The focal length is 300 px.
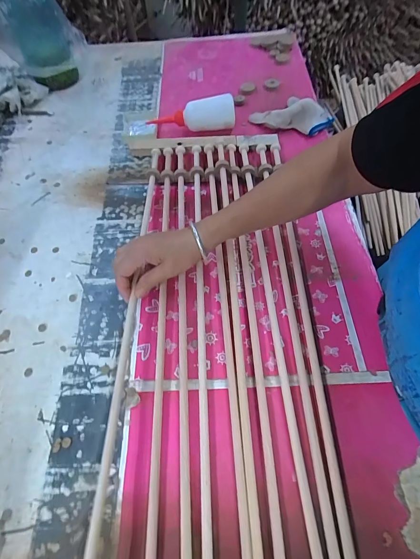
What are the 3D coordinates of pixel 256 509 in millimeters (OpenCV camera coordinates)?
(50, 246, 324)

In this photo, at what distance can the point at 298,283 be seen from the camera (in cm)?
45.0

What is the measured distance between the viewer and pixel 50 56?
2.228 ft

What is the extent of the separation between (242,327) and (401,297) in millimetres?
207

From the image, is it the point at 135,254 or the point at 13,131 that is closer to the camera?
the point at 135,254

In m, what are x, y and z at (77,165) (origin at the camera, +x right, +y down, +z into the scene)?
(-0.265, -0.229, 0.605)

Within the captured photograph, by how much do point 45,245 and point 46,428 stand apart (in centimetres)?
29.0

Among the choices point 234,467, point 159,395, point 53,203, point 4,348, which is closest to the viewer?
point 234,467

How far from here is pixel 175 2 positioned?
4.022 feet

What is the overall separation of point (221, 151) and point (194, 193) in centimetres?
10.5

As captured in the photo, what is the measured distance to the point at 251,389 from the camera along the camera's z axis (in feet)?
1.243

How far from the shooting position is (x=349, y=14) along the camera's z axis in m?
1.254

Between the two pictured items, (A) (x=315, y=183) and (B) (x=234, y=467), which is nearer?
(B) (x=234, y=467)

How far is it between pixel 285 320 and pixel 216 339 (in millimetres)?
100

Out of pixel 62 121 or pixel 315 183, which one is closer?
pixel 315 183

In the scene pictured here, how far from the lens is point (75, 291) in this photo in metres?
0.462

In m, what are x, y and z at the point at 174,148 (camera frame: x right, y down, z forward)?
(-0.069, -0.255, 0.588)

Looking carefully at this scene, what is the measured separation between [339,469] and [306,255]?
11.24 inches

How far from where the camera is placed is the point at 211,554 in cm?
30.2

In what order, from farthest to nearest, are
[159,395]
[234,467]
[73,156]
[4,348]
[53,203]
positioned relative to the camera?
[73,156] > [53,203] > [4,348] > [159,395] > [234,467]

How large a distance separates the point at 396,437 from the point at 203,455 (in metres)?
0.223

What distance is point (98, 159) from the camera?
0.607m

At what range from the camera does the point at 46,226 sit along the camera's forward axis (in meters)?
0.531
